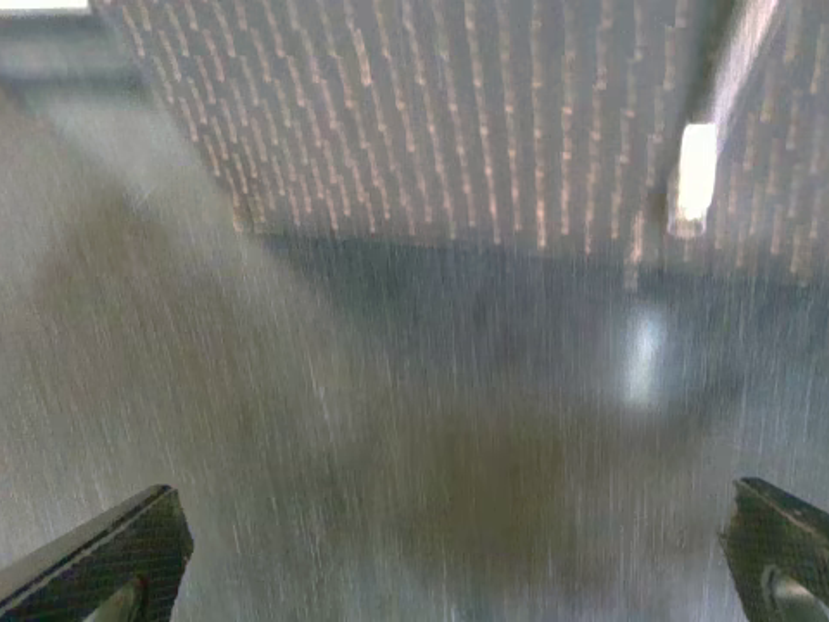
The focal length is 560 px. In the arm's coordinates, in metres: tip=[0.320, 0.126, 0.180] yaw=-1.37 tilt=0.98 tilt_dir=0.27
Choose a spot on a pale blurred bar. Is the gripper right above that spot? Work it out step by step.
Pale blurred bar: at (695, 177)
Where the gripper would land: (506, 585)
Offset right in the picture ≈ 0.091 m
Offset up in the picture ≈ 0.163 m
Picture right, in the arm's axes = (cos(yaw), sin(yaw)) = (cos(-1.37), sin(-1.37)) = (0.199, -0.980)
Picture up, in the arm's axes = (-sin(yaw), cos(yaw)) = (0.980, 0.199)
Move = offset right × picture right + offset up × picture up = 0.091 × (0.199, -0.980) + 0.163 × (0.980, 0.199) = (0.178, -0.057) m
Goal = tip + move = (0.320, 0.126) + (0.178, -0.057) = (0.498, 0.069) m
Length of the move = √(0.178² + (-0.057)²) = 0.187 m
Lined up (within 0.02 m)? 0.187 ≥ 0.02, so no
